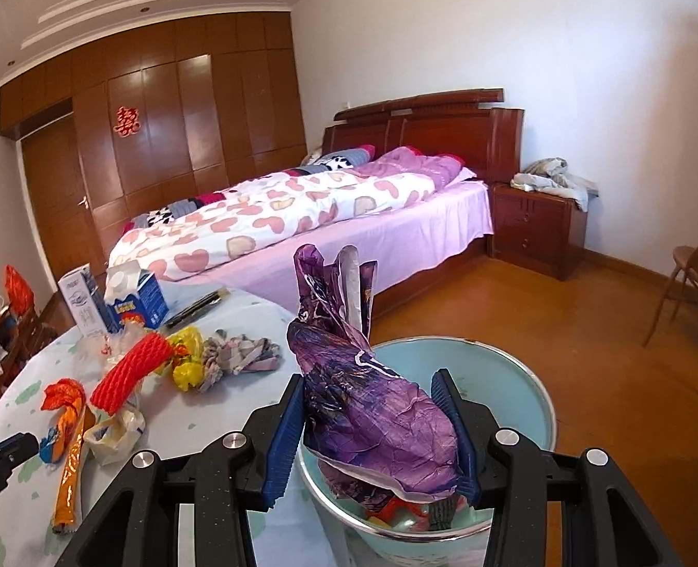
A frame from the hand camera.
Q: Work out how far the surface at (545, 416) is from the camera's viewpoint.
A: 216 millimeters.
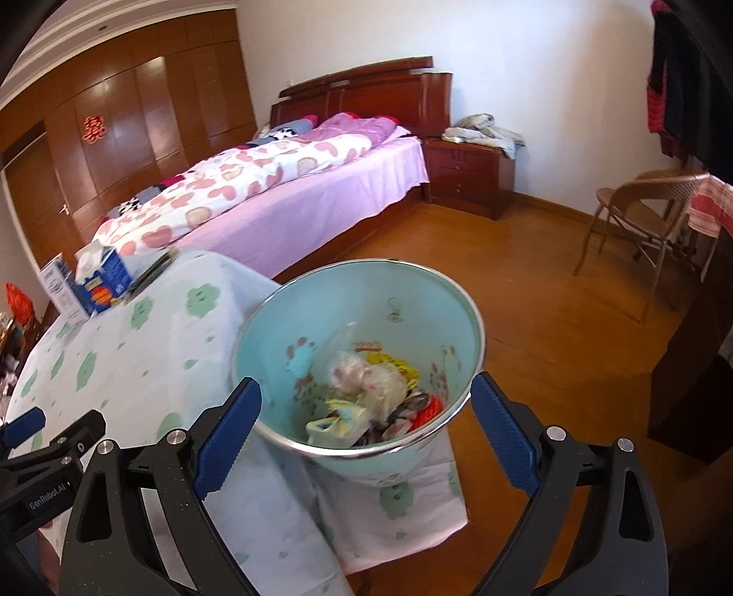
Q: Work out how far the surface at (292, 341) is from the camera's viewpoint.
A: 328 millimeters.
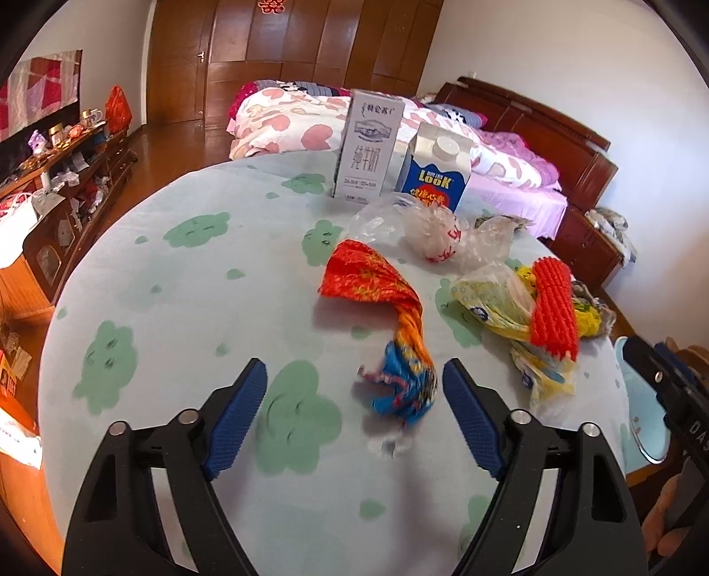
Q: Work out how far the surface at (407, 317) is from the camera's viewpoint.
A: 179 millimeters.
